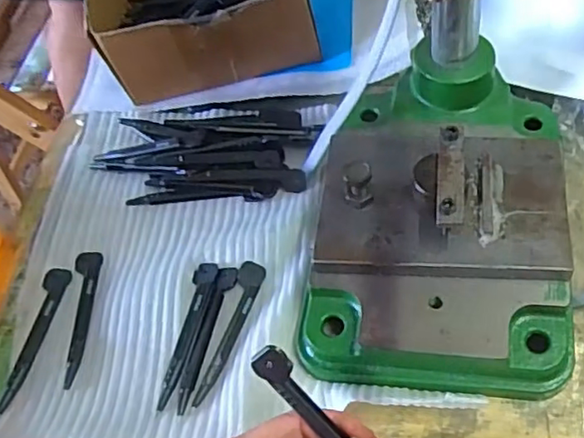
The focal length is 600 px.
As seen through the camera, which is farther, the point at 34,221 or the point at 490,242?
the point at 34,221

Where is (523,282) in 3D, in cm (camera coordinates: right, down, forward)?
(13.2, 3.6, 32.7)

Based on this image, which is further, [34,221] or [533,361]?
[34,221]

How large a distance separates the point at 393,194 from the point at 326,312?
0.082m

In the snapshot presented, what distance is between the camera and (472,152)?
0.374 m

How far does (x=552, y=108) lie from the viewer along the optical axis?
1.396ft

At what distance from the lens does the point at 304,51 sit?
0.480m

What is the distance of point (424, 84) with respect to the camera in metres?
0.419

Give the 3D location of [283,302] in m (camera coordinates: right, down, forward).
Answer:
(-0.004, 0.054, 0.387)

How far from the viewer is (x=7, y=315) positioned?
0.422m

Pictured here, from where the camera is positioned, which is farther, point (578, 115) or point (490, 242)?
point (578, 115)

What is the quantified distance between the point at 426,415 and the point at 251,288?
0.457 ft

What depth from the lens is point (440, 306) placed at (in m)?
0.333

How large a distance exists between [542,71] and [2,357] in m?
0.415

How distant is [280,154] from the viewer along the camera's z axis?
44.7 cm

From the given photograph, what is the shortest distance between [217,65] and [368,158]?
16.2cm

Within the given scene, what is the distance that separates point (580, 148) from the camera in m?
0.414

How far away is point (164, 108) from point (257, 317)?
0.684 feet

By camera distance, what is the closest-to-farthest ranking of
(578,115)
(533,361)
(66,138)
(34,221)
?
(533,361) < (578,115) < (34,221) < (66,138)

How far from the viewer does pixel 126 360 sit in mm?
389

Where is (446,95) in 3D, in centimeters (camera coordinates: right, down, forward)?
(10.8, -8.6, 41.5)

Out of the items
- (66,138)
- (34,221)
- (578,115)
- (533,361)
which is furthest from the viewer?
(66,138)

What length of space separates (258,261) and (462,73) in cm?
18.9
